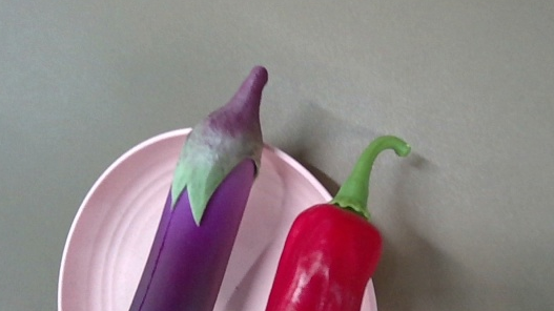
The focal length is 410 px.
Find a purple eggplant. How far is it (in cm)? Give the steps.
Position in the image: (190, 267)
Edge pixels: (162, 213), (235, 238)
Size in the image = √((235 − 162)² + (238 − 213)²) = 77 px
Actual size ≈ 3.5 cm
Distance = focal length × actual size ÷ size in the image = 410 × 3.5 ÷ 77 = 18.6 cm
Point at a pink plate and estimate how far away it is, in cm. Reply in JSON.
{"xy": [101, 256], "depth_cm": 25.0}
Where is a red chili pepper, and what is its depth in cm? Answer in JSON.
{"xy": [315, 289], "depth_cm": 12.7}
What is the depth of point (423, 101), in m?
0.201
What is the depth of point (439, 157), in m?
0.198
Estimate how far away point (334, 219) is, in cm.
13.7
